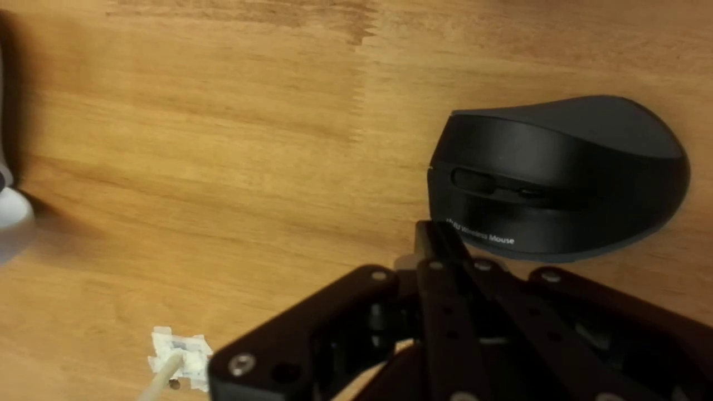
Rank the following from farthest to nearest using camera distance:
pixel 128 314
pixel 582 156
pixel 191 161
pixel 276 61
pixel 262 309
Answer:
pixel 128 314, pixel 262 309, pixel 191 161, pixel 276 61, pixel 582 156

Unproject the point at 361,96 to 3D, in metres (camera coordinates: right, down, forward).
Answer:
(0.001, -0.050, 0.192)

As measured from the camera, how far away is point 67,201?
0.805 feet

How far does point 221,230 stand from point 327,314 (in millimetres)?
146

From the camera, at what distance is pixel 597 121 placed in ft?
0.512

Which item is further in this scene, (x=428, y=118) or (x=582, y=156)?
(x=428, y=118)

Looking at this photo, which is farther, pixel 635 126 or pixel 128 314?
pixel 128 314

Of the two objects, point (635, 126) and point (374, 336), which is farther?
point (635, 126)

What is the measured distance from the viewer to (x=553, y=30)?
16.9 centimetres

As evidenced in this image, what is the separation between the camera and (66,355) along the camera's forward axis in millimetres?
287

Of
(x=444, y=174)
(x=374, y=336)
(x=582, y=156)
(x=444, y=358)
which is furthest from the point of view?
(x=444, y=174)

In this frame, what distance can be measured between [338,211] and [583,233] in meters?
0.112

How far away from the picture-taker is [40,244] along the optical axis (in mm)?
260

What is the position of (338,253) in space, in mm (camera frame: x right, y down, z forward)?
(-11, 27, 220)

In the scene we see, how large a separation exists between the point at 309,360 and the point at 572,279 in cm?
7.9

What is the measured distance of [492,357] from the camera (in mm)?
90

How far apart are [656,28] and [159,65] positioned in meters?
0.223

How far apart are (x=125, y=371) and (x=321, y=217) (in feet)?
0.618

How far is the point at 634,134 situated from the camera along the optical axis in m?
0.153

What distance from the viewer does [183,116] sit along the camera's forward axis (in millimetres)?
213

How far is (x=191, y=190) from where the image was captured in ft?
0.741

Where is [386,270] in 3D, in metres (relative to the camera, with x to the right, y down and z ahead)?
(0.009, 0.021, 0.122)

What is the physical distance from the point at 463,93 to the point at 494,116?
2.6 centimetres
